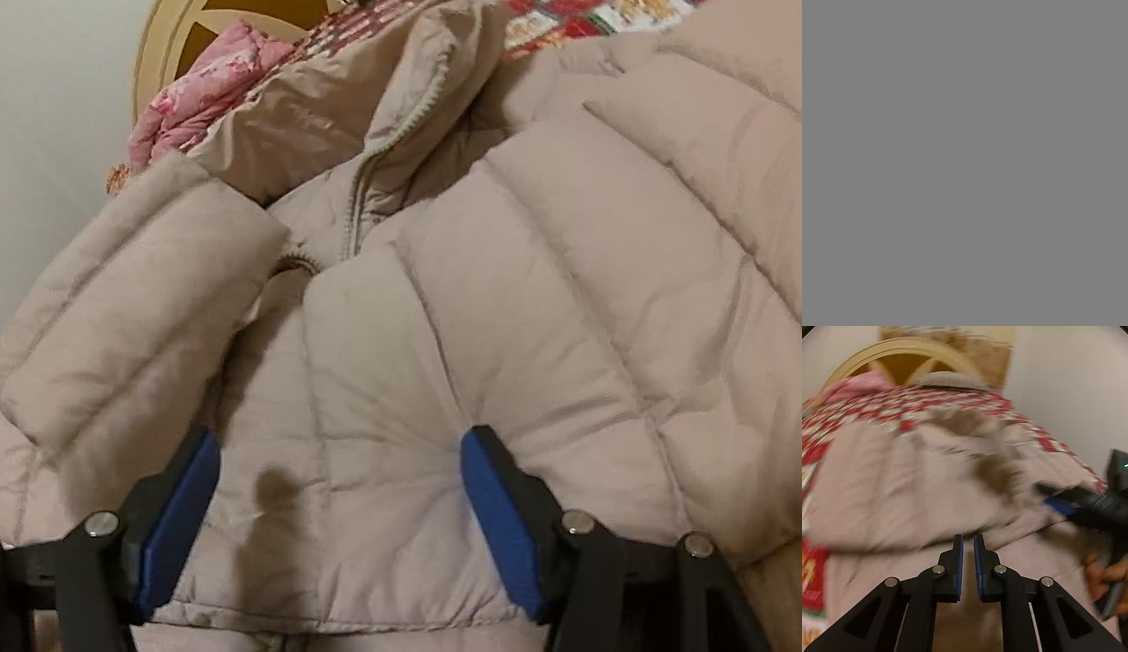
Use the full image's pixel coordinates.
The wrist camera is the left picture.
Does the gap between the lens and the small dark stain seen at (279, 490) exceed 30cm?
No
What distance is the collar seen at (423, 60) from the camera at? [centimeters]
The collar seen at (423, 60) sits about 19.5cm away.
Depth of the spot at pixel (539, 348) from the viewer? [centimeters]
11.8cm from the camera.
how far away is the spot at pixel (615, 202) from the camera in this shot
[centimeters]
Looks like 13.1cm.
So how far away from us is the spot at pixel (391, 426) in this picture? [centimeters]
Close to 13.5cm.
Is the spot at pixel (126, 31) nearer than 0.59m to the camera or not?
No
